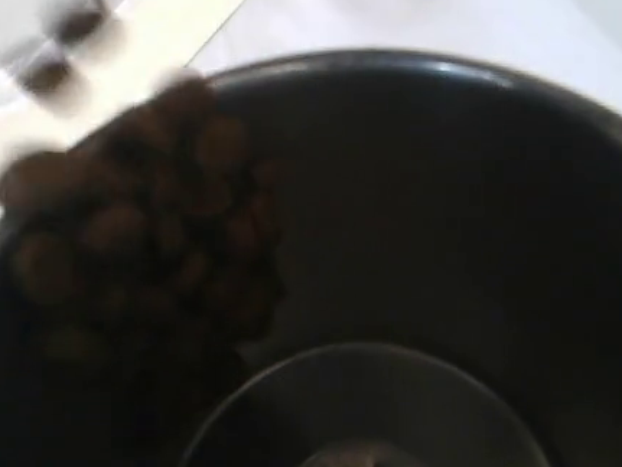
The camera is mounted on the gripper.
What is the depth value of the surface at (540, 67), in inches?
About 20.6 inches.
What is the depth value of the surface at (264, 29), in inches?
About 22.5 inches.
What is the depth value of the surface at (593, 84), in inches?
About 20.3 inches.
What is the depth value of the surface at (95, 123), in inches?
About 21.1 inches.
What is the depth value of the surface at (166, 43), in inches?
About 20.6 inches.
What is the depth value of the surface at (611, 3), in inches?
About 20.2 inches.
